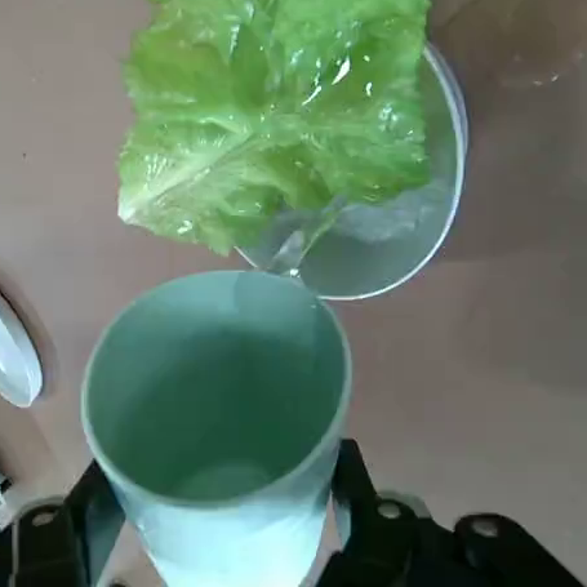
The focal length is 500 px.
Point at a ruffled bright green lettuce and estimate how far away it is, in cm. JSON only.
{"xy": [278, 97], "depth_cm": 18.1}
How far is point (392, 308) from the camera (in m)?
0.26
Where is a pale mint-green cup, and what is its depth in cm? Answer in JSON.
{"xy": [221, 408], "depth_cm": 16.7}
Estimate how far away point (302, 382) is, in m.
0.15
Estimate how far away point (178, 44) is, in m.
0.18
